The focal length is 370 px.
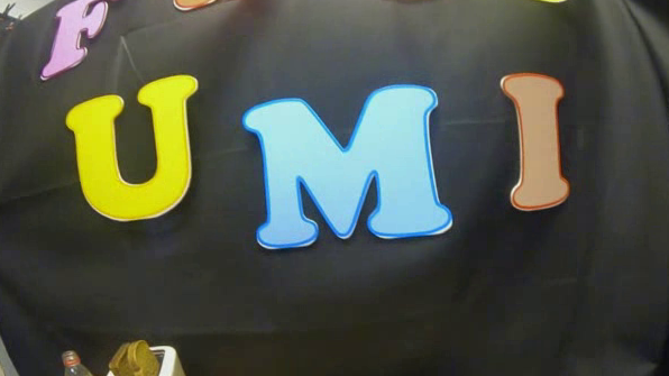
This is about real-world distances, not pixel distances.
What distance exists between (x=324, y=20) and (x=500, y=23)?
0.360m

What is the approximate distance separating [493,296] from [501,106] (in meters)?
0.409

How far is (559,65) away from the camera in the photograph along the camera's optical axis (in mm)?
615

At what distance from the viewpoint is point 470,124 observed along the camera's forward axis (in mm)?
625

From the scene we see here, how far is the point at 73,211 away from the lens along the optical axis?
2.125 ft

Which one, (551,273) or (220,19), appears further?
(220,19)

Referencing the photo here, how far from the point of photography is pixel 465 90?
0.630 metres

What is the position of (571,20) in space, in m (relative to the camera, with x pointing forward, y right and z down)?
(0.617, 0.537, -0.473)

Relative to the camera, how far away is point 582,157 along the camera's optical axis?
1.978ft

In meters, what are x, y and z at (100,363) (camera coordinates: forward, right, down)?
(0.619, -0.557, 0.437)

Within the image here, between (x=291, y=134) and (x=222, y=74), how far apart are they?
0.208 m

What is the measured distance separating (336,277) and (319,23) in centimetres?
56.4

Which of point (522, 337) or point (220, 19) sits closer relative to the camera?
point (522, 337)

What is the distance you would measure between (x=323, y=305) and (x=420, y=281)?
0.599 ft

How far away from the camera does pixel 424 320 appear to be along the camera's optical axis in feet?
1.991

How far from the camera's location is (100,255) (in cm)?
64.8

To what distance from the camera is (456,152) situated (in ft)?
2.045

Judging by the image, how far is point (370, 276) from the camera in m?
0.617

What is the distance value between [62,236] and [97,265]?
0.120 metres

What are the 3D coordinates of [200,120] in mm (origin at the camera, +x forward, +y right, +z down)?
(663, -257, -157)
